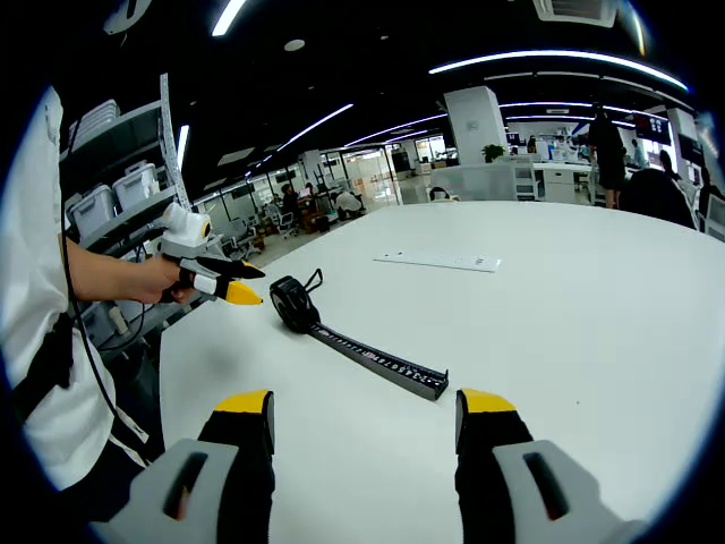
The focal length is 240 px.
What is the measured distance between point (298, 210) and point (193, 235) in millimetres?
4644

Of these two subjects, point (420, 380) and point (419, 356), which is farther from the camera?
point (419, 356)

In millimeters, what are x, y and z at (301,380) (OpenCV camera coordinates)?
(-84, 129, 281)

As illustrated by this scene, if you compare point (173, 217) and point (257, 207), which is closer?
point (173, 217)

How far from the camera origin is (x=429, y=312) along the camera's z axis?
344mm

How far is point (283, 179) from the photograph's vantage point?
5.36 meters

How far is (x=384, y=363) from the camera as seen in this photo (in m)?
0.26

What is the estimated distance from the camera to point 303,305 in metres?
0.37

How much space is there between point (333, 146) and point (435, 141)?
2443 millimetres

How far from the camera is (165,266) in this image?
0.852 feet

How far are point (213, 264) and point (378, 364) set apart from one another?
0.998 ft

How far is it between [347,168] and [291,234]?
2.02m

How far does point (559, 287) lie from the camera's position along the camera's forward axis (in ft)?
0.96

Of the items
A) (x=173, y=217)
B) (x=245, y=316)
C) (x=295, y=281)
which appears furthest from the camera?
(x=245, y=316)

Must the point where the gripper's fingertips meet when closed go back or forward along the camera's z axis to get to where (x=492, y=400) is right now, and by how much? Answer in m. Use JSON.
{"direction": "back", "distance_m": 0.041}

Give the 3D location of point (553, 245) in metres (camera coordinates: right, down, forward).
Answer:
(0.411, -0.076, 0.410)

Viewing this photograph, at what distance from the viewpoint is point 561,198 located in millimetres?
1956

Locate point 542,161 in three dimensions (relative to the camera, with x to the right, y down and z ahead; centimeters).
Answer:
(329.6, -223.2, 322.7)

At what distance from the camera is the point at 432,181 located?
109.5 cm

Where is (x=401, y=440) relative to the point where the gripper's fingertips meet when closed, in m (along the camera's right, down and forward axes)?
(0.027, 0.082, 0.054)

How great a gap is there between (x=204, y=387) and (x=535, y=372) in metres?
0.46

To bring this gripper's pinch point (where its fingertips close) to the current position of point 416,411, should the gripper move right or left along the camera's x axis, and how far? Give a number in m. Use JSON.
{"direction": "right", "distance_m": 0.043}

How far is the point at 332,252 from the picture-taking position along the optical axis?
74.4cm

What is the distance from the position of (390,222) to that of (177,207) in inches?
29.63

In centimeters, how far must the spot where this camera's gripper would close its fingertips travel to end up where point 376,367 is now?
14.4

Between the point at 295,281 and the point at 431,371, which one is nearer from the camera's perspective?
the point at 431,371

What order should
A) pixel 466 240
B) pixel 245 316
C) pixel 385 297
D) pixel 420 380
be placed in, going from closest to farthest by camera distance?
pixel 420 380
pixel 385 297
pixel 245 316
pixel 466 240
